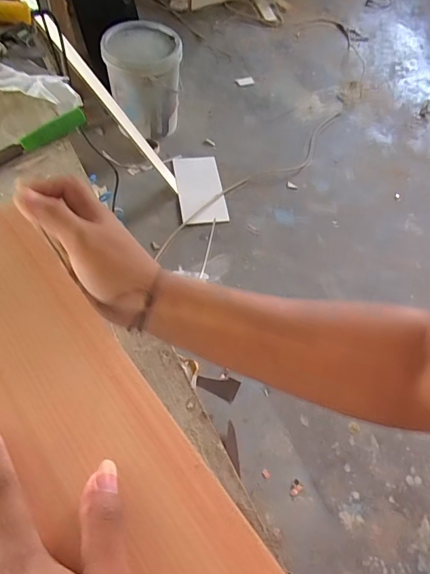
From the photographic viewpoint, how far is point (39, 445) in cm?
25.0

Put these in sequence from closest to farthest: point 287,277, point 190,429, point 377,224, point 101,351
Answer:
point 101,351 < point 190,429 < point 287,277 < point 377,224

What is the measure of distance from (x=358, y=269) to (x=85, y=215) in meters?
1.452

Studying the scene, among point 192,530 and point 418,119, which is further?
point 418,119

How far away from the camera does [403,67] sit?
7.725 ft

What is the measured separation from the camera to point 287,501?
113.7 cm

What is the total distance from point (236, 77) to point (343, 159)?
2.490 feet

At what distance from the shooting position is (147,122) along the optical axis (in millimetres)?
1763

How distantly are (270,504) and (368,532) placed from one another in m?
0.267

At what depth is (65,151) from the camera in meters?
0.636

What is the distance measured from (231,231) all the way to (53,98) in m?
0.994

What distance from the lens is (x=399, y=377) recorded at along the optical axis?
298 mm

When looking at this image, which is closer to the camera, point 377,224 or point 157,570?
point 157,570

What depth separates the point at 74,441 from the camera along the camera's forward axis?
25.4cm

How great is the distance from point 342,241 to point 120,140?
3.645ft

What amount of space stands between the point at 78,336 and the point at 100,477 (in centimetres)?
9.6

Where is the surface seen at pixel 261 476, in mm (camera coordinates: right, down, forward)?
(131, 533, 1165)

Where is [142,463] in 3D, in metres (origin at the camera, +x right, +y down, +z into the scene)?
(-0.044, 0.106, 0.248)

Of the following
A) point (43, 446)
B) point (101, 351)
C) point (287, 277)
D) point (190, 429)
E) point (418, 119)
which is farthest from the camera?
point (418, 119)

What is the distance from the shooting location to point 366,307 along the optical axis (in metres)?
0.317

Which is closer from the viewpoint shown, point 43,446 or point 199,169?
point 43,446

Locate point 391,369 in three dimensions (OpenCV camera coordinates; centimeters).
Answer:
(12.7, 5.9, 29.8)

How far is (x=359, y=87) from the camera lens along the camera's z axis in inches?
83.60
